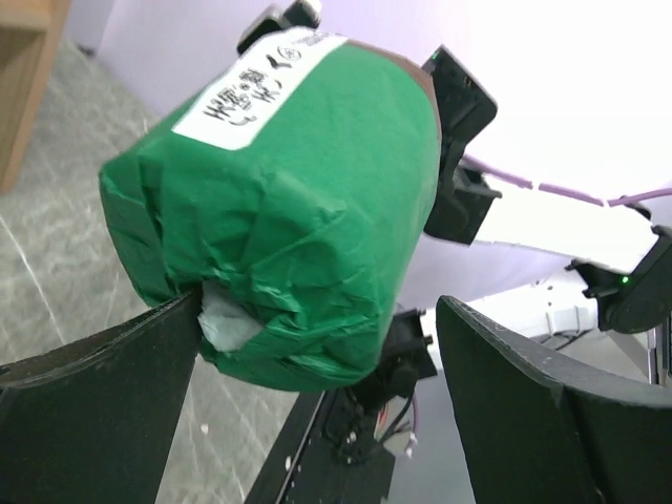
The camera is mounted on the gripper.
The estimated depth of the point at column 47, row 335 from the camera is 384 mm.
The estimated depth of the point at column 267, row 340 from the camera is 120 mm.
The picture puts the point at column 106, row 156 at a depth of 606 mm.
